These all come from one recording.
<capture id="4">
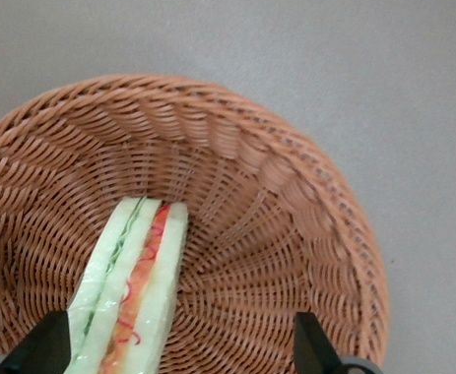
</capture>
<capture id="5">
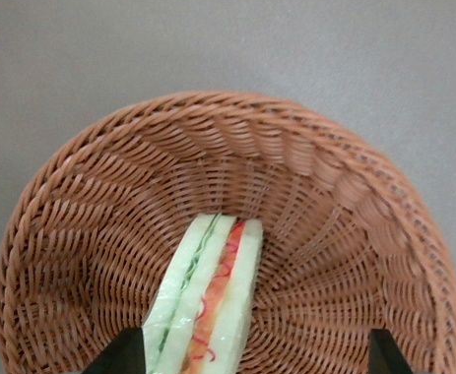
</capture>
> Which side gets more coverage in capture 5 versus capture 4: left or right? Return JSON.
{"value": "left"}
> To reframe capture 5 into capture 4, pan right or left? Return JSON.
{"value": "right"}
